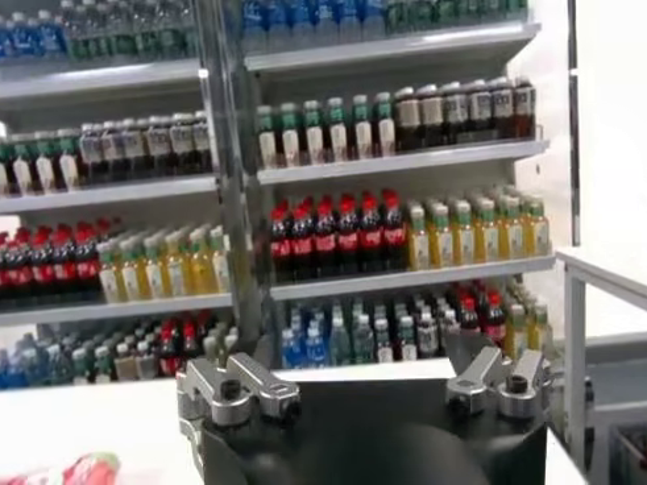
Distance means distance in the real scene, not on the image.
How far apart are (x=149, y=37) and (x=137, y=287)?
0.764 m

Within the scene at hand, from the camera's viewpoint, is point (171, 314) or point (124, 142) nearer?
point (124, 142)

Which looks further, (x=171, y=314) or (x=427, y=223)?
(x=171, y=314)

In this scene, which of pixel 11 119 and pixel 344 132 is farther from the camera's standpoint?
pixel 11 119

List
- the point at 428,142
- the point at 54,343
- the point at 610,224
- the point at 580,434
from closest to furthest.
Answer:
the point at 580,434 → the point at 428,142 → the point at 54,343 → the point at 610,224

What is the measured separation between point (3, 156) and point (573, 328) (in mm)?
1757

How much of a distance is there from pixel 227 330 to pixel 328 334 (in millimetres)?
353

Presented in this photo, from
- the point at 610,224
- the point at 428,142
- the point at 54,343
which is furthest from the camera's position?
the point at 610,224

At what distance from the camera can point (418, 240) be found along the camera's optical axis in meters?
1.321

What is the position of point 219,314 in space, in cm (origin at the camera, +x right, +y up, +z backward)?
(-37.0, -25.7, -158.1)

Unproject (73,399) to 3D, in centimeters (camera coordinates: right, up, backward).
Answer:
(-35.0, -22.1, -62.7)

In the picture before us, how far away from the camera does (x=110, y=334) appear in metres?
1.599

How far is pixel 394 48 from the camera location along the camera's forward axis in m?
1.274

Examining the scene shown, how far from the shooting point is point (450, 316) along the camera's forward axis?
133.3 cm

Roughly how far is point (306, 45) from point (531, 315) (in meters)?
1.086

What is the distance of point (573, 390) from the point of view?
1109 mm

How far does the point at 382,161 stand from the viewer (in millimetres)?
1280

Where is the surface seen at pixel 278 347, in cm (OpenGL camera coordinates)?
(-14.0, -33.0, -138.3)

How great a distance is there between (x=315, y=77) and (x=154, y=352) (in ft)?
3.483

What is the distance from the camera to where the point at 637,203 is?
1784 mm

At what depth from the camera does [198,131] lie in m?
1.353

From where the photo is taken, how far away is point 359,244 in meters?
1.353

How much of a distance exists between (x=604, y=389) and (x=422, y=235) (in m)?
1.127
